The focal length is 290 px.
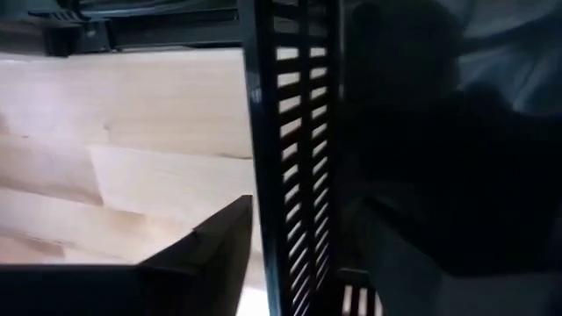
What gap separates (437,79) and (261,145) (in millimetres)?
74

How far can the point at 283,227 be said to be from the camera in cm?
8.7

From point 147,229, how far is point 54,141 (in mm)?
84

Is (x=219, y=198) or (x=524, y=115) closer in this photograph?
(x=524, y=115)

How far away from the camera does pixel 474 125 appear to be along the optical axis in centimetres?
10.5

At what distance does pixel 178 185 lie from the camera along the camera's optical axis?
0.166m

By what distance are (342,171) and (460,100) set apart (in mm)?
52

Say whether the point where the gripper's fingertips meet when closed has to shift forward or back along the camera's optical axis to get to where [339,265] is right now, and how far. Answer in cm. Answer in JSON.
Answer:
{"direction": "forward", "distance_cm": 3.2}

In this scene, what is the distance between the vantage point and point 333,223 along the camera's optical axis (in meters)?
0.134

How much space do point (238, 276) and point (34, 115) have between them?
0.624 feet

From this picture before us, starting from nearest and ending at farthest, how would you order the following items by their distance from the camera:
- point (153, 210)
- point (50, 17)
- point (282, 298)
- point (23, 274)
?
point (23, 274), point (282, 298), point (50, 17), point (153, 210)

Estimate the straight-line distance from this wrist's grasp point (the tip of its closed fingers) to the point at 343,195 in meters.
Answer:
0.026

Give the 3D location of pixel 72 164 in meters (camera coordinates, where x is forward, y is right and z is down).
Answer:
(0.188, -0.140, 0.003)

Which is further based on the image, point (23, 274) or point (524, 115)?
point (524, 115)

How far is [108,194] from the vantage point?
187 millimetres

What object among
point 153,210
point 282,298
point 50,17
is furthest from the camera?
point 153,210

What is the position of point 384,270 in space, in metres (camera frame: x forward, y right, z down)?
(0.082, 0.029, 0.032)

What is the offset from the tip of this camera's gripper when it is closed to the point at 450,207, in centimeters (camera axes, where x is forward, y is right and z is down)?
(0.6, 5.9, 0.0)

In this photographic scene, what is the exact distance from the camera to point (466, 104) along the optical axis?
0.104m

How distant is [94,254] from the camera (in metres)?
0.214

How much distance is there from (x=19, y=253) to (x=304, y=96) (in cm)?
30.2

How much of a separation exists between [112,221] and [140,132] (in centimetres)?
7.6

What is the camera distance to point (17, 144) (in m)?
0.198

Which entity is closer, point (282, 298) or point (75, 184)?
point (282, 298)

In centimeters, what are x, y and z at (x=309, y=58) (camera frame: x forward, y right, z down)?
(9.2, 0.9, -3.3)

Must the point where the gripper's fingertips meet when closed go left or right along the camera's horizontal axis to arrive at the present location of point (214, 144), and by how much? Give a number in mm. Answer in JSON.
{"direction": "left", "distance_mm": 46}

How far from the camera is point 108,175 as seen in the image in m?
0.181
